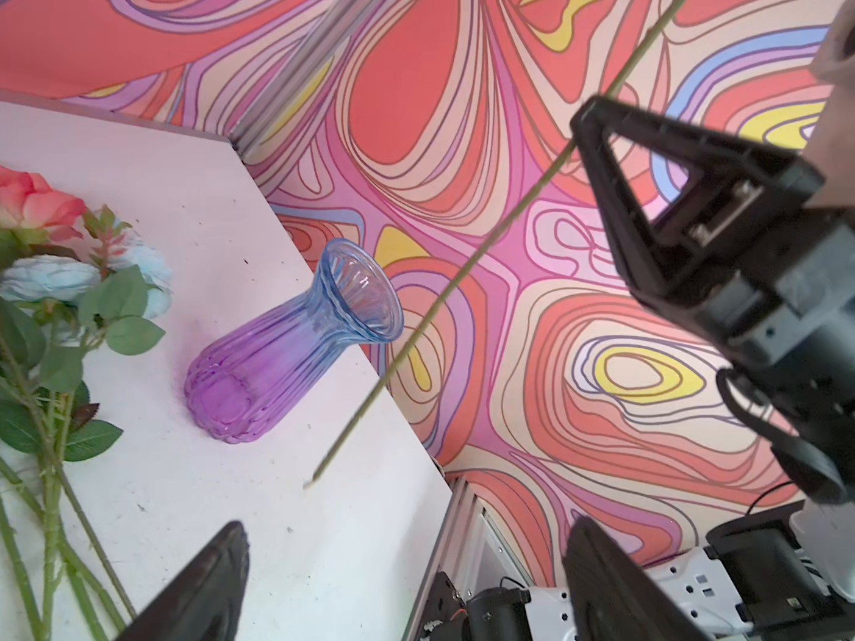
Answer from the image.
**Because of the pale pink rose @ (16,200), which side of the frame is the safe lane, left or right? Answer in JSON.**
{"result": "right"}

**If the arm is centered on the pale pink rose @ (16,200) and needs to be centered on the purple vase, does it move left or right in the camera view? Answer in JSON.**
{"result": "right"}

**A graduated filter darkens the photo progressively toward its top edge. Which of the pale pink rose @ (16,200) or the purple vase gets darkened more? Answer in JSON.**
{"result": "the pale pink rose"}

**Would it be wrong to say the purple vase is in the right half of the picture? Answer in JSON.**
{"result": "yes"}

